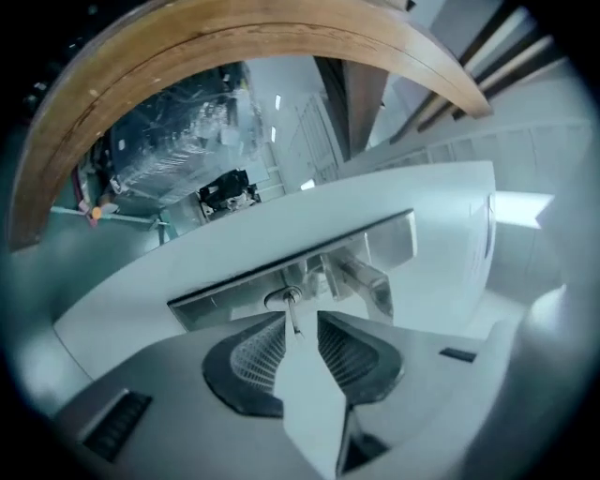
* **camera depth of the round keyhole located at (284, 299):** 13.8 centimeters.
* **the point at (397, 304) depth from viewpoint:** 19.3 centimeters.
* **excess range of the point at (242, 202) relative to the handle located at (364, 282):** 274.3 centimeters.
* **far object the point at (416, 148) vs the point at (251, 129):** The point at (416, 148).
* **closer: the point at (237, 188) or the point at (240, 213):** The point at (240, 213).
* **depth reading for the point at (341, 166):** 221.0 centimeters.
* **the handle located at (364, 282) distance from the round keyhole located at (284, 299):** 8.0 centimeters.
